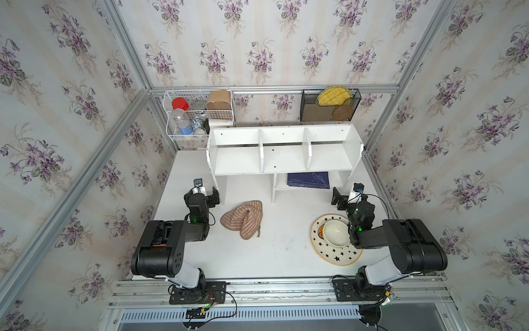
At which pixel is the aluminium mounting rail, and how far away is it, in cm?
(421, 291), 75.8 cm
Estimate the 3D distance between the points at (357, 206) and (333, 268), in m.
0.285
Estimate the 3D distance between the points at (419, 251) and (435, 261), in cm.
3.5
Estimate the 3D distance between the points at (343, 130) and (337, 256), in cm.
51.6
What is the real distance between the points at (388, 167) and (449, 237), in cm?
43.1
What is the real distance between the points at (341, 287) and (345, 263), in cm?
8.7
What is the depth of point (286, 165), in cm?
82.6
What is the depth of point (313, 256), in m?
0.833
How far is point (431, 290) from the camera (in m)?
0.766
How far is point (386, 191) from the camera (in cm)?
110.0
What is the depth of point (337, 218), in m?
0.923
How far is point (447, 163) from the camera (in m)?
0.781
